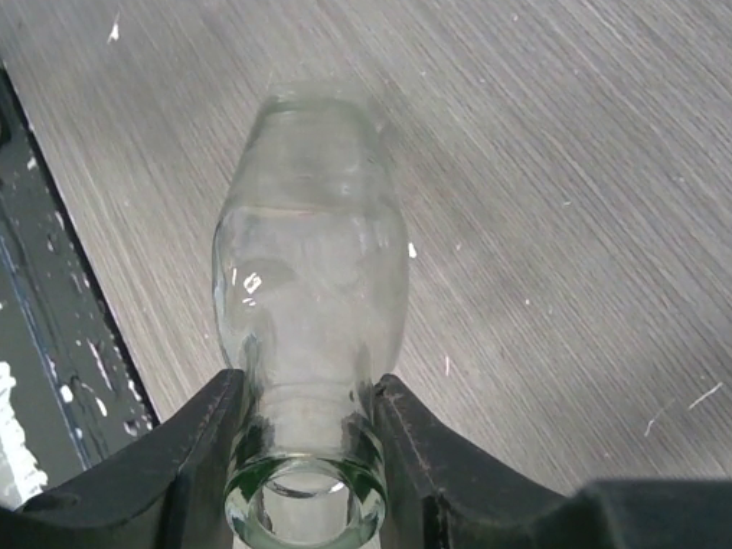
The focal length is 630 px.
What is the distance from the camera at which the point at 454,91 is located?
0.341 meters

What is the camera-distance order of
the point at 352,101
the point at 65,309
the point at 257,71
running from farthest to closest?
1. the point at 65,309
2. the point at 257,71
3. the point at 352,101

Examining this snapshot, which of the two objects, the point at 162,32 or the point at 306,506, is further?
the point at 162,32

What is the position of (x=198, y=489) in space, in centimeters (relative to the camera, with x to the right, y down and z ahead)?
(-2.5, 3.1, 8.8)

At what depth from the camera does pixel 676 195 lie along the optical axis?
0.295 metres

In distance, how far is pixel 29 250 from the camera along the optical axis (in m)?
0.445

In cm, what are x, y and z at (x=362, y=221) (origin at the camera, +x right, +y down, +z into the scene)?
(-0.1, -1.5, 18.0)

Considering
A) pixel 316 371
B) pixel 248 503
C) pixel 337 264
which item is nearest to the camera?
pixel 248 503

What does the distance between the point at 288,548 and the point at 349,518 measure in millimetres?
13

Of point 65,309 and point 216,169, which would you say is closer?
point 216,169

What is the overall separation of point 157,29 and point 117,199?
0.121 m

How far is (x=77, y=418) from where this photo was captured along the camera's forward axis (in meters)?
0.408

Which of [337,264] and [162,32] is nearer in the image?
[337,264]

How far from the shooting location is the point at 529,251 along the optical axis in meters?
0.315

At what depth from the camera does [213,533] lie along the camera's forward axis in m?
0.102

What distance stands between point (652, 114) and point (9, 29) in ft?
1.558

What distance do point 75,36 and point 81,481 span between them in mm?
468

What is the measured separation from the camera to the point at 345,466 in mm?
119

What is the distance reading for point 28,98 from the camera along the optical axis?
0.470m

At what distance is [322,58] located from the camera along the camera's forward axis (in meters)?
0.375

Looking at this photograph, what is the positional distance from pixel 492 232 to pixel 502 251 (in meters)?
0.011

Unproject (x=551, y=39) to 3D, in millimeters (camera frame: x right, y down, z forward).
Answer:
(92, -117, 326)

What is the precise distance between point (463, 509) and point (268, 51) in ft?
1.213
